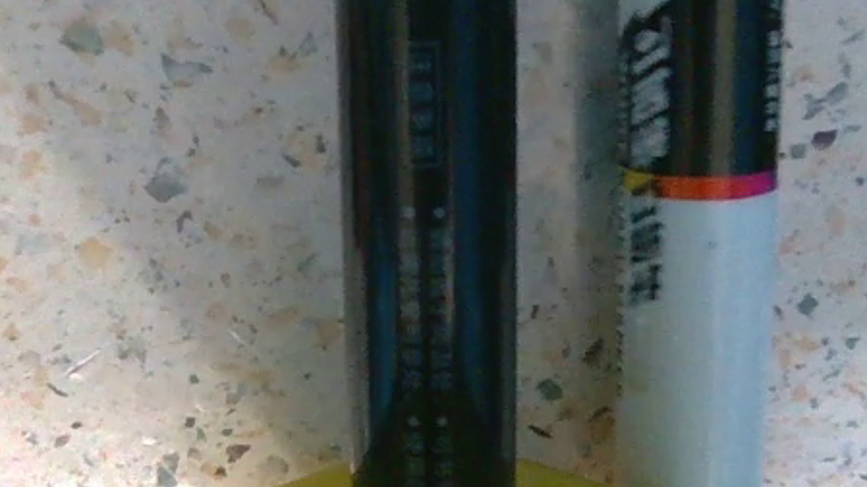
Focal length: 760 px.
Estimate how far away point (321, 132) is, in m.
0.082
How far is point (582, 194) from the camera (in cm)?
8.6
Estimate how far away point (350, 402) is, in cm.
6.3
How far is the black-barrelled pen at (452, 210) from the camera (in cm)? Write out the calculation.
Real size ≈ 1.3 cm
Edge pixels: (344, 210), (514, 210)
Size in the image = 514 − 344 = 170 px
Depth = focal length × real size / size in the image = 760 × 1.3 / 170 = 5.8 cm
